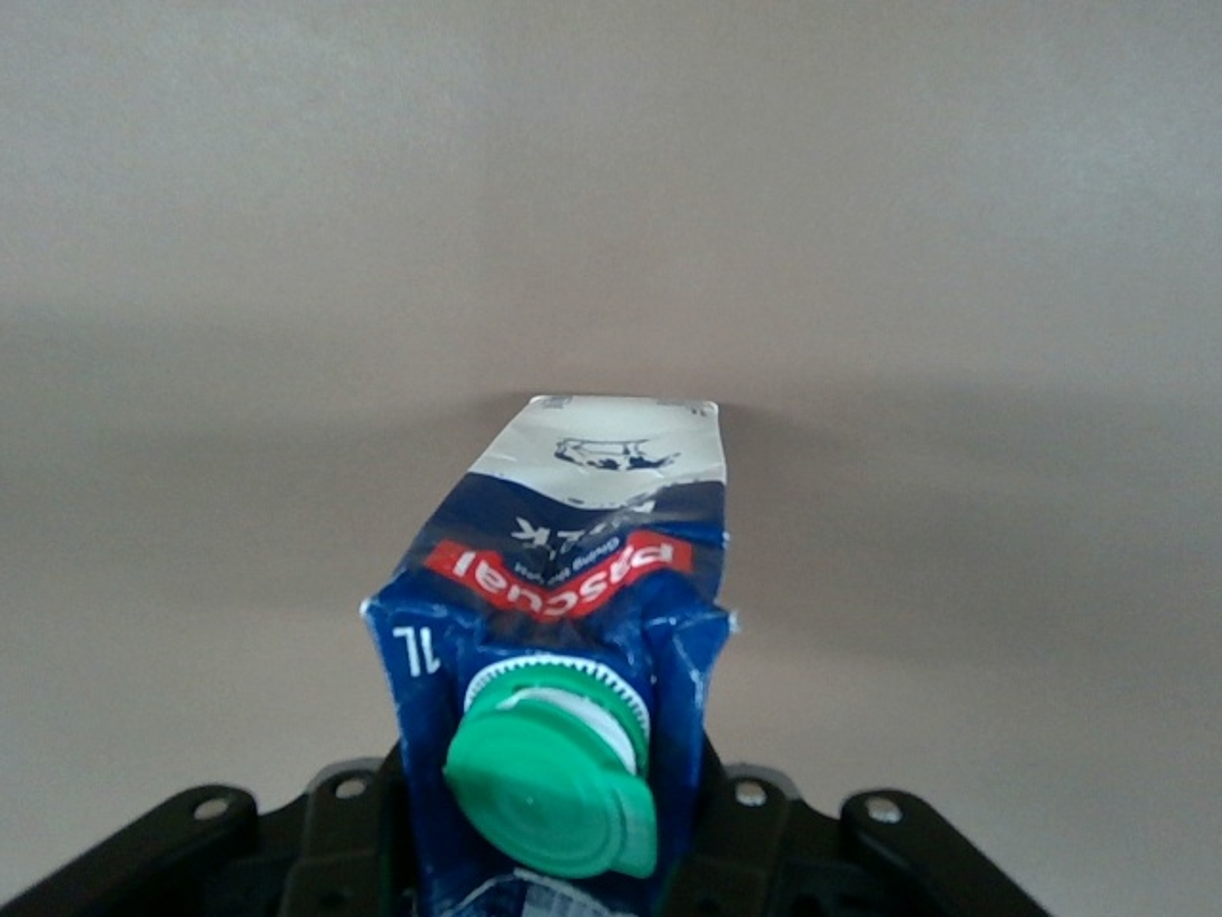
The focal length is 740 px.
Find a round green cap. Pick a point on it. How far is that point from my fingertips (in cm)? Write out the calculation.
Where the fingertips would meet: at (567, 730), depth ≈ 16.4 cm
Round green cap: at (548, 749), depth ≈ 10.9 cm
Ahead = object depth − fingertip depth = 10.9 − 16.4 = -5.5 cm
Right of the fingertips ≈ 0.1 cm
Down from the fingertips ≈ -1.7 cm
Straight-line distance = √(ahead² + right² + down²) = √((-5.5)² + 0.1² + (-1.7)²) = 5.8 cm
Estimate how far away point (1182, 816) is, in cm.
37.9
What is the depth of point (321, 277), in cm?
31.5
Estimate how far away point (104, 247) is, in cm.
31.5
